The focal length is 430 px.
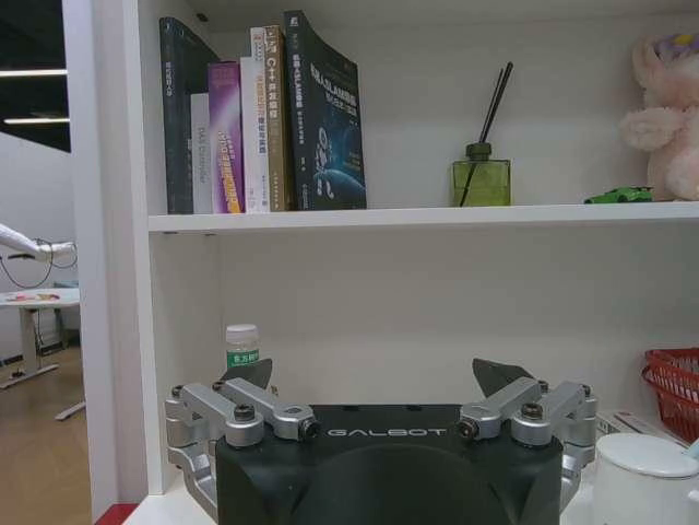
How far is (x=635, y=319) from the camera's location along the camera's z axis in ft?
2.361

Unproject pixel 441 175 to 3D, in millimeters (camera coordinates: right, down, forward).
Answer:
(152, -158, 720)

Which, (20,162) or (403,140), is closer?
(403,140)

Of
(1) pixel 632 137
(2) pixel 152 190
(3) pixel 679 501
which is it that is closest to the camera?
(3) pixel 679 501

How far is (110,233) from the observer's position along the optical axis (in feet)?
2.490

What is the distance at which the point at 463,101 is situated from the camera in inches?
27.97

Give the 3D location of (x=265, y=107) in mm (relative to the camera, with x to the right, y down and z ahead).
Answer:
(-106, -203, 536)

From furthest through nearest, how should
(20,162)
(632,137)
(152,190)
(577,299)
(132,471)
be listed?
(20,162)
(132,471)
(577,299)
(632,137)
(152,190)

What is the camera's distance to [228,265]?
2.444ft

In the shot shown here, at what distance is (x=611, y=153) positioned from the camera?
2.313 ft

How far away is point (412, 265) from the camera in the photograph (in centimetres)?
73.1

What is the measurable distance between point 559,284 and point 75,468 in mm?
2360

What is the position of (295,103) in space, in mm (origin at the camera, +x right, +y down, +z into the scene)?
(-70, -209, 540)

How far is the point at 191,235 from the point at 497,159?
50.3 centimetres

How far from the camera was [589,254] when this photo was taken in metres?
0.716

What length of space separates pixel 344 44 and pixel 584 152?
0.437m

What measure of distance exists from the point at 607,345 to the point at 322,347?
0.485 metres

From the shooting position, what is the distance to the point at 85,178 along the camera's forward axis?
0.751m

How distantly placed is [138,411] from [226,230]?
390mm

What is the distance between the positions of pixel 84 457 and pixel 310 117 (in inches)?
85.79

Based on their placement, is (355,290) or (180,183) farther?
(355,290)

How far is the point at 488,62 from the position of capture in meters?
0.704

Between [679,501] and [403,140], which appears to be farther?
[403,140]
